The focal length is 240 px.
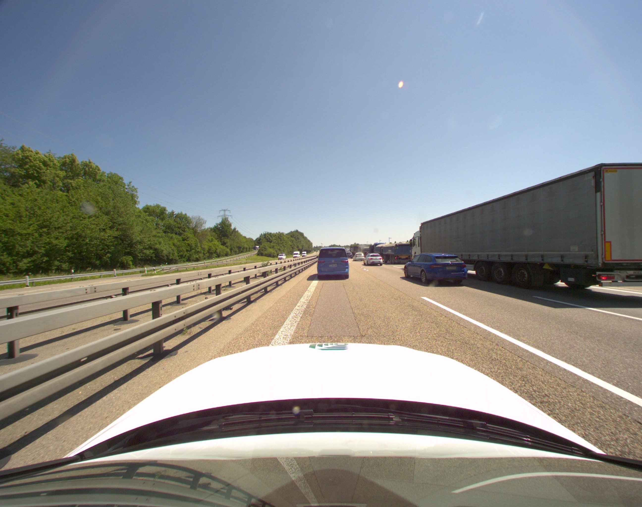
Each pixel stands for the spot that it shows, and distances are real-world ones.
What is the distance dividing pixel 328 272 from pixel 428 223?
1037 centimetres

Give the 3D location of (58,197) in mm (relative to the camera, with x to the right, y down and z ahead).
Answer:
(-32932, -6591, 29583)

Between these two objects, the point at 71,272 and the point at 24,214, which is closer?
the point at 24,214

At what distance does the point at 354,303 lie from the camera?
7.11m

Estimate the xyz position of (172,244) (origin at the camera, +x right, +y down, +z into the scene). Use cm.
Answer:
(-3709, -179, 5817)

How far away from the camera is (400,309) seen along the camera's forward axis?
21.1ft

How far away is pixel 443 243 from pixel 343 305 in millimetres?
12353

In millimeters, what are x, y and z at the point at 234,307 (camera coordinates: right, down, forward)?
(-2633, 1579, 6989)

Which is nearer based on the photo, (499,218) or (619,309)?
(619,309)

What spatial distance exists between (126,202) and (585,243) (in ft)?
172

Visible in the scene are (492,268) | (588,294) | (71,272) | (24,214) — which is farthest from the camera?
(71,272)

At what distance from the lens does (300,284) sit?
38.6 ft

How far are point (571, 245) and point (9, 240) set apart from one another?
44.5m

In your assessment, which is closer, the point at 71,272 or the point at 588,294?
the point at 588,294

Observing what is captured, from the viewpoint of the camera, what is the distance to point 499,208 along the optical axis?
1091 cm

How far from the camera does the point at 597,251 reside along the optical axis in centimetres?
691

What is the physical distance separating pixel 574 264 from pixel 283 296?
10.1m

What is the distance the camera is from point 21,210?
2543 centimetres

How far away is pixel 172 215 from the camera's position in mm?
65377

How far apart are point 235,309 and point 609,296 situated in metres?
11.6

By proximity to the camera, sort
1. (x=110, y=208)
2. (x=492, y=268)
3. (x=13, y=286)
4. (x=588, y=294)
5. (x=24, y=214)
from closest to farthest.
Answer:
(x=588, y=294) < (x=492, y=268) < (x=13, y=286) < (x=24, y=214) < (x=110, y=208)

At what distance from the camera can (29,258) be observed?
2699 centimetres

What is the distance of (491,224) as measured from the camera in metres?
11.5
